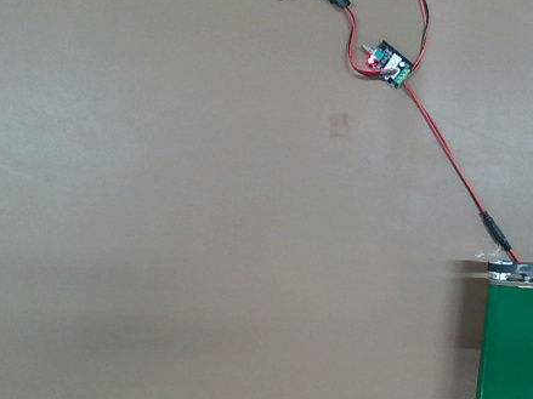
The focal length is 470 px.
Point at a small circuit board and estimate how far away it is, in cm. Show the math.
Pixel: (384, 57)
Endpoints: (370, 47), (405, 78)
Apparent size = √((405 - 370)² + (78 - 47)²) = 47 px
Actual size ≈ 5.6 cm
Depth = focal length · actual size / apparent size = 470 · 5.6 / 47 = 56.0 cm
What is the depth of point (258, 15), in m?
0.56
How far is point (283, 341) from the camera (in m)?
0.61
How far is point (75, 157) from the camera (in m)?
0.57
